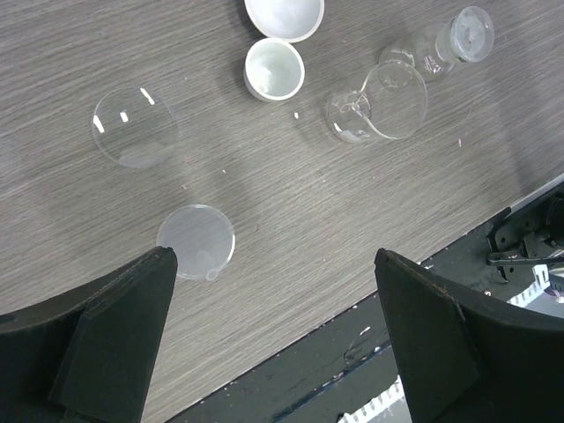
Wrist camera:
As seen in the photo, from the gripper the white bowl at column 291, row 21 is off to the right.
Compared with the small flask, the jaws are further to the left in the image.
